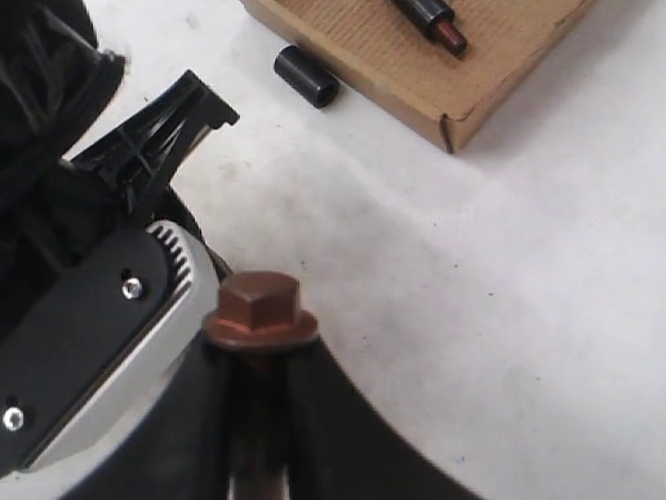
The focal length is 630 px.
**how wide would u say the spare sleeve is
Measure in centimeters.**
about 1.9 cm

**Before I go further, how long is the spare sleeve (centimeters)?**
about 3.8 cm

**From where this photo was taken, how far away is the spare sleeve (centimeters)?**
about 32.2 cm

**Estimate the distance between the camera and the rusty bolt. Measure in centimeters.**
about 10.4 cm

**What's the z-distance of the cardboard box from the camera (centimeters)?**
about 27.3 cm

